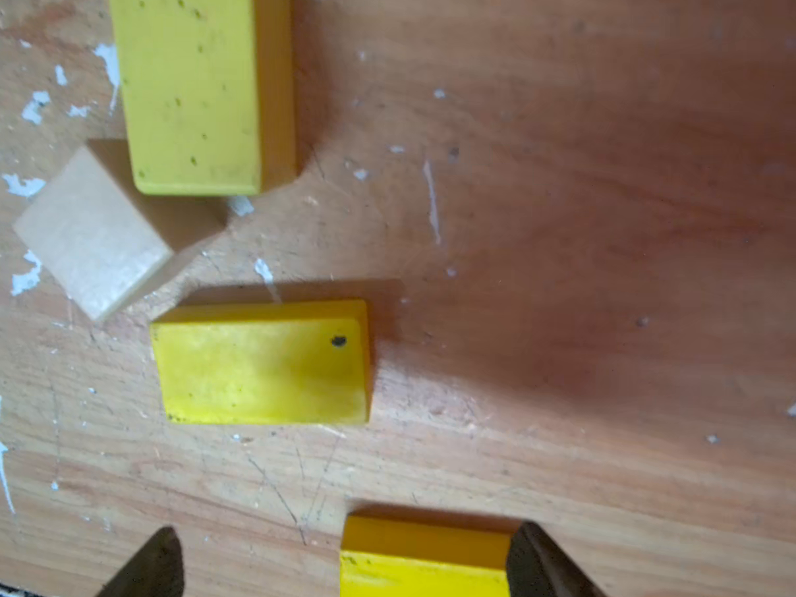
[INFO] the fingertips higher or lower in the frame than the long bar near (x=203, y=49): Lower.
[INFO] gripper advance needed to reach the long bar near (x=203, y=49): 35 millimetres.
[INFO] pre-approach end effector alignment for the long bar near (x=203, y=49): Left 30 millimetres and up 90 millimetres.
